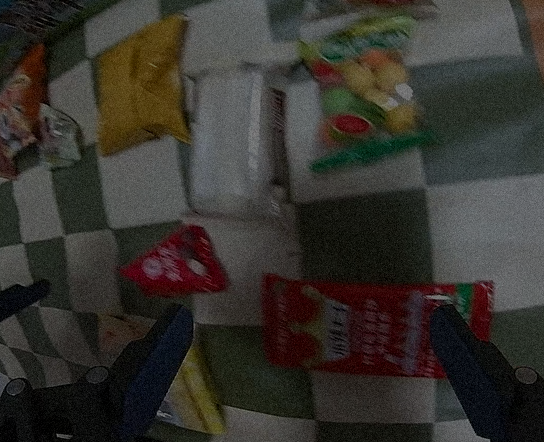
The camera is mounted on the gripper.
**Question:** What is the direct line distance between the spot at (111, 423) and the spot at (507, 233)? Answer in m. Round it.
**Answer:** 0.20

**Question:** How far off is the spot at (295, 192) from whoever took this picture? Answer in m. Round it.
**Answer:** 0.19

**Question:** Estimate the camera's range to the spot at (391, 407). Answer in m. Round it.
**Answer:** 0.17

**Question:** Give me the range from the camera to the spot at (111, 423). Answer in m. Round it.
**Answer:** 0.06

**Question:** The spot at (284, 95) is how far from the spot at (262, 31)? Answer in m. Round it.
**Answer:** 0.05

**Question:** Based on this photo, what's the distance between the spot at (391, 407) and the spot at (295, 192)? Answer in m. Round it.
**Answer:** 0.15

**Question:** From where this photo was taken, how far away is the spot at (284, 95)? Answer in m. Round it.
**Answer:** 0.18

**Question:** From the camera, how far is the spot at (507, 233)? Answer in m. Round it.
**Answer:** 0.15

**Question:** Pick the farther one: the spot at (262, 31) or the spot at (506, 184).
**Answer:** spot at (262, 31)

